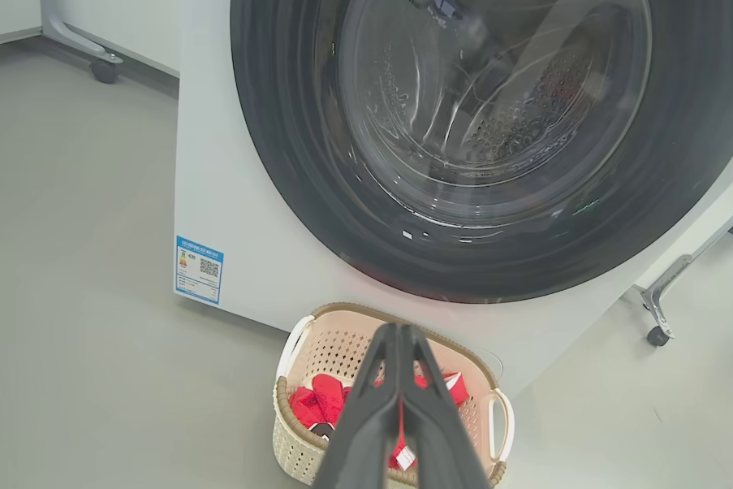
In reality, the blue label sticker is 6.9 cm wide.
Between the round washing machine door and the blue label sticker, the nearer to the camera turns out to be the round washing machine door.
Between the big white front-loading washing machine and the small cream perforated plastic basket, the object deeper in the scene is the big white front-loading washing machine.
